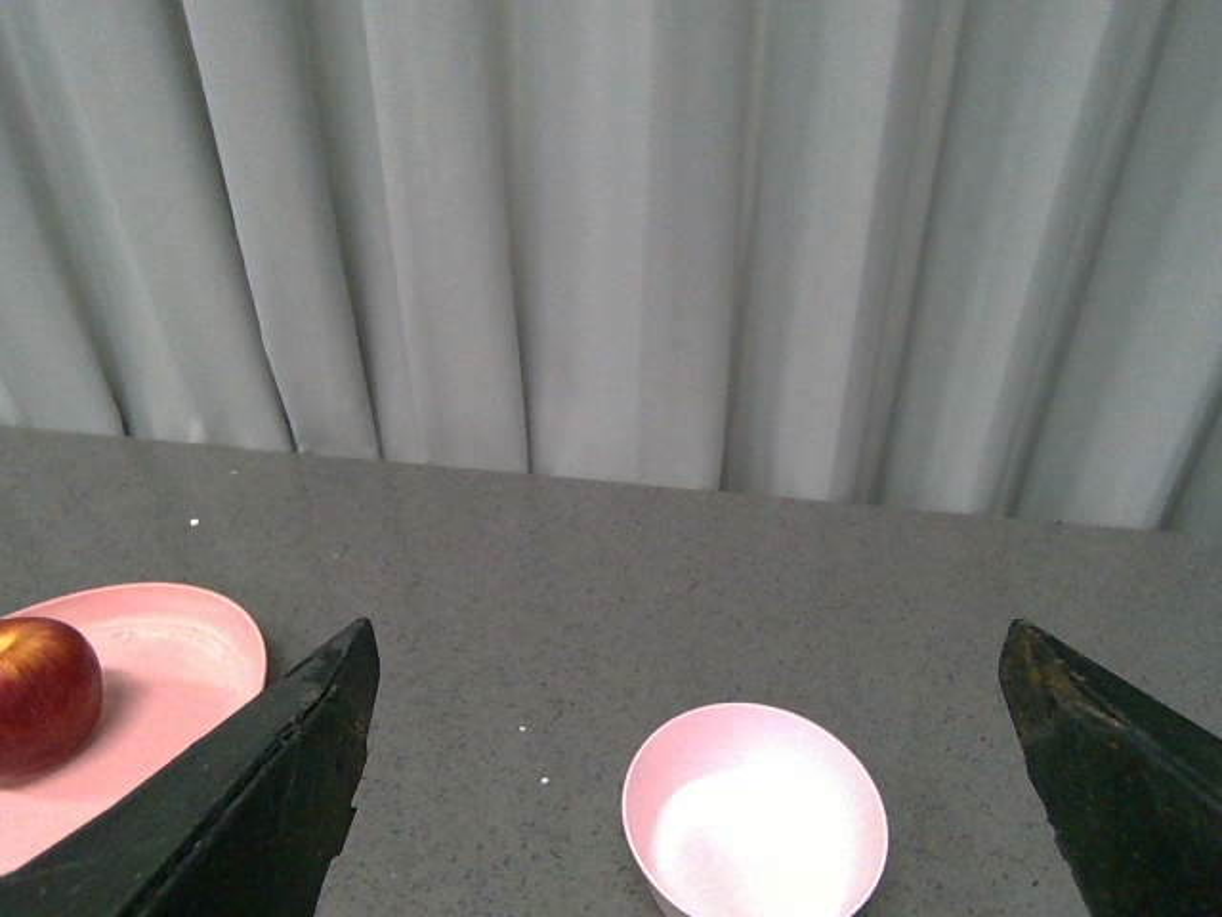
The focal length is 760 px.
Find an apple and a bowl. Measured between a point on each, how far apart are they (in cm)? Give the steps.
Apple: at (48, 660), depth ~ 40.8 cm
Bowl: at (753, 812), depth ~ 40.2 cm
Difference in the image plane ~ 38.9 cm
Depth difference = 40.8 - 40.2 = 0.6 cm
Total distance = sqrt(difference in the image plane**2 + depth difference**2) = sqrt(38.9**2 + 0.6**2) = 38.9 cm
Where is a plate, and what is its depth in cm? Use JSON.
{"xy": [180, 650], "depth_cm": 49.9}
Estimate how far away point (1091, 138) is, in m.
0.51
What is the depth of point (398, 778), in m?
0.42
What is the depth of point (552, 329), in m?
0.63
